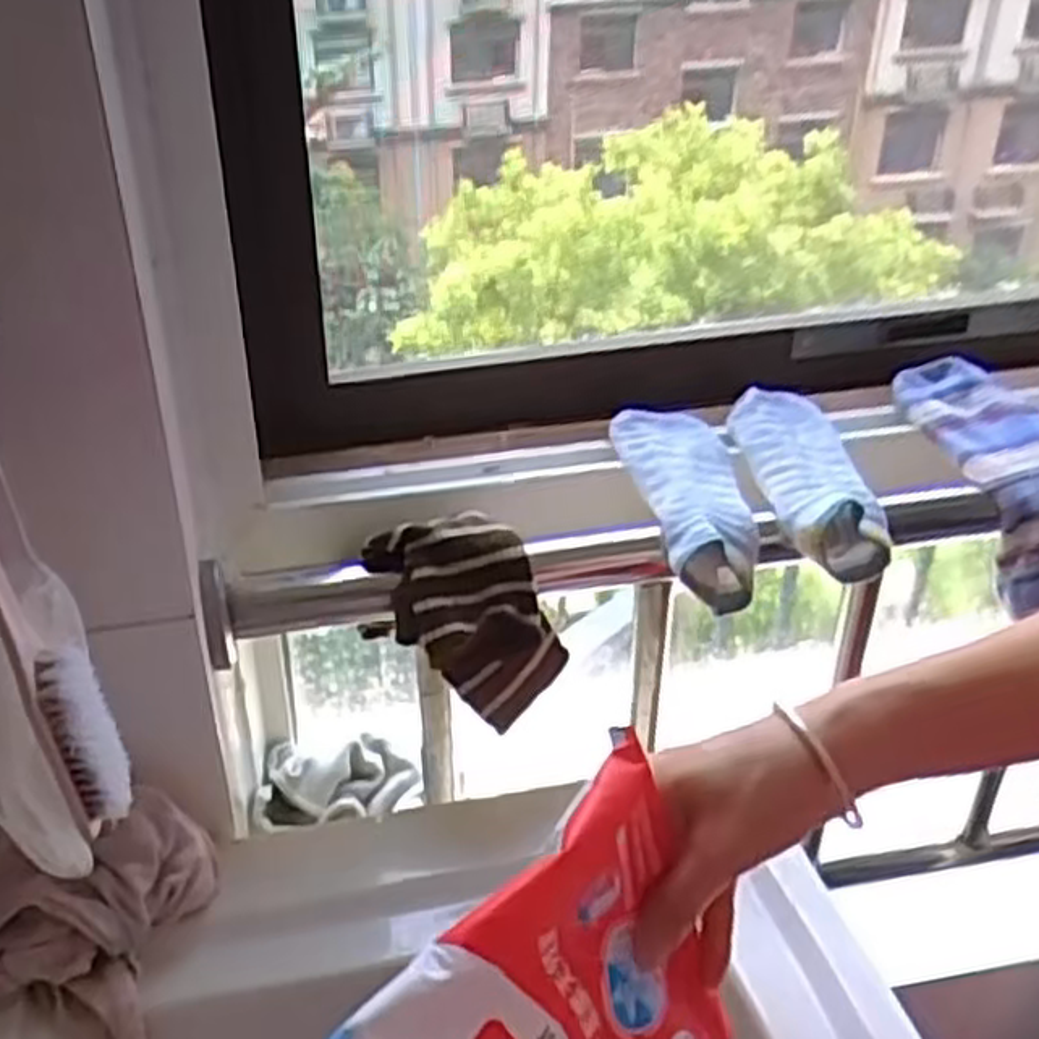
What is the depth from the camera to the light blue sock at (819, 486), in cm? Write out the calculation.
Edges: (755, 388), (869, 581)
True size across the line of sight ≈ 13.3 cm
Size in the image = sqrt((869 - 755)^2 + (581 - 388)^2) = 224 px
Focal length ≈ 1080 px
Depth = focal length * true size / size in the image = 1080 * 13.3 / 224 = 64.1 cm
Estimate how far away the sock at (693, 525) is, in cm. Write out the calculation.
Edges: (643, 410), (738, 612)
True size across the line of sight ≈ 13.2 cm
Size in the image = sqrt((738 - 643)^2 + (612 - 410)^2) = 223 px
Depth = focal length * true size / size in the image = 1080 * 13.2 / 223 = 63.9 cm
